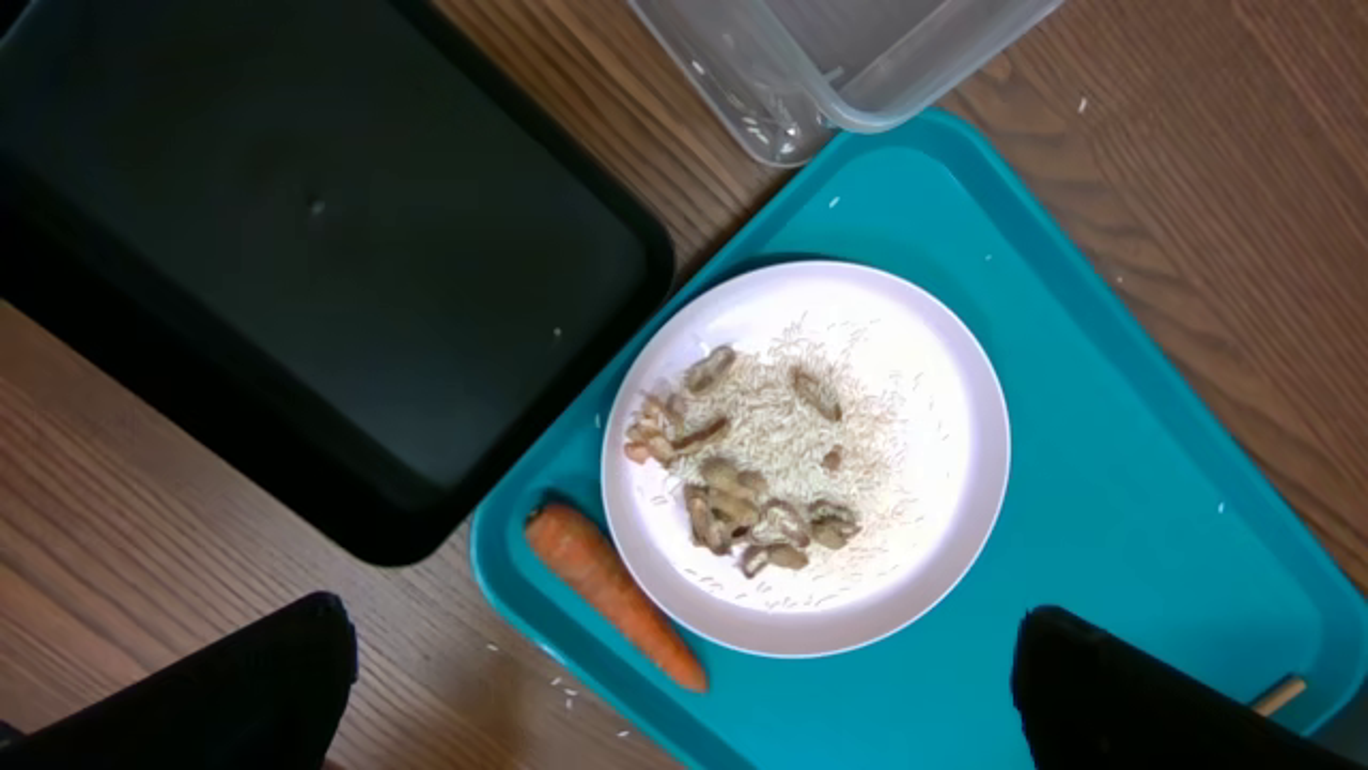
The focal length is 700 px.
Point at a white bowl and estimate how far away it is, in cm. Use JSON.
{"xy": [776, 617], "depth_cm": 34.1}
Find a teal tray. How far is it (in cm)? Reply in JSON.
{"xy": [1151, 537], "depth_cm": 35.6}
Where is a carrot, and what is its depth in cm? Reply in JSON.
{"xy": [567, 542], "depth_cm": 30.6}
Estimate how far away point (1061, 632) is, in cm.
8.5
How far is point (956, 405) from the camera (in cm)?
32.5
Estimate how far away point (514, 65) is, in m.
0.29
